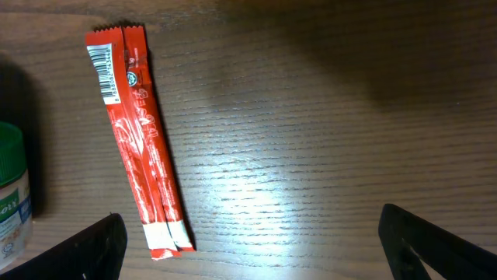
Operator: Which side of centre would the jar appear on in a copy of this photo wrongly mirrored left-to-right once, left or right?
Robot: right
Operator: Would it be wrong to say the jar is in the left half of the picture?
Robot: no
